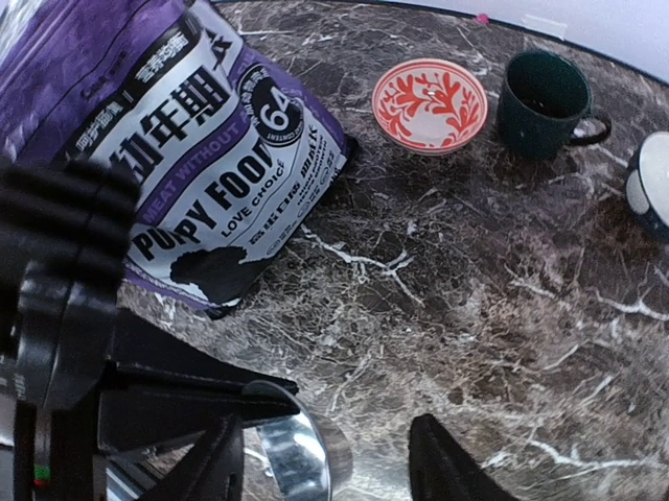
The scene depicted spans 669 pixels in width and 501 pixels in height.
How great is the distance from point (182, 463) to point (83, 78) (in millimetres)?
174

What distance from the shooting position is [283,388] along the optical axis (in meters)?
0.134

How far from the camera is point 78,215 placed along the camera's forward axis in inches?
1.55

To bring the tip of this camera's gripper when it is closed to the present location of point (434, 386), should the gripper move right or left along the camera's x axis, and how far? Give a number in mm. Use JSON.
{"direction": "right", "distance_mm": 101}

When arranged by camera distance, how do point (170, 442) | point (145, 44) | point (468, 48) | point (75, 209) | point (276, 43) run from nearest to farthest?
1. point (75, 209)
2. point (170, 442)
3. point (145, 44)
4. point (468, 48)
5. point (276, 43)

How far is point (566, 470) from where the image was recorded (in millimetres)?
247

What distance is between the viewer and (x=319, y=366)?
338mm

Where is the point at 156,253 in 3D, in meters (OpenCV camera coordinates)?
(-0.118, 0.001, 0.233)

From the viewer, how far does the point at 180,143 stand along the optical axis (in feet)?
0.632

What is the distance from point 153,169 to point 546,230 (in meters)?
0.346

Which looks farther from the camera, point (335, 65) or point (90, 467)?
point (335, 65)

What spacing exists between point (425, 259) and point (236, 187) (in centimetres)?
19.9

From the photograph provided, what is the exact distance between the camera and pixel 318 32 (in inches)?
17.83

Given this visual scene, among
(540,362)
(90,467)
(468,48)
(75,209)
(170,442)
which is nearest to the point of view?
(75,209)

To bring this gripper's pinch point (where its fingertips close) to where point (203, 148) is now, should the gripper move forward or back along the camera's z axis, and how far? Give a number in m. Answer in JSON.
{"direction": "forward", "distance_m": 0.104}

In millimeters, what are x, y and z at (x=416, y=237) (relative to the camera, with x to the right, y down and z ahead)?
(90, -14, 346)

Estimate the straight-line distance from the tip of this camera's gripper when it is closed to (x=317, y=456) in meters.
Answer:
0.071

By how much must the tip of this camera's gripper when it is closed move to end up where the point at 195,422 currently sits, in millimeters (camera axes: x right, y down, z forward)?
(-42, 4, 9)

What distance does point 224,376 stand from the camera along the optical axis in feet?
0.393

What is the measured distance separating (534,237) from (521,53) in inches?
7.20

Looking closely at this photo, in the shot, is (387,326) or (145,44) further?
(387,326)

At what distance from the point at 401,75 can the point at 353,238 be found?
18.1cm

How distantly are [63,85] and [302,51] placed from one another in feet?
1.269

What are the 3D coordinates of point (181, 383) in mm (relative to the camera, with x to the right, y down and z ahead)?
(-49, 46, 111)

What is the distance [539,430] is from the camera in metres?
0.267

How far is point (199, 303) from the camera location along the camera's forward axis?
325 mm

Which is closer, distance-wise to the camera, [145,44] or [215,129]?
[145,44]
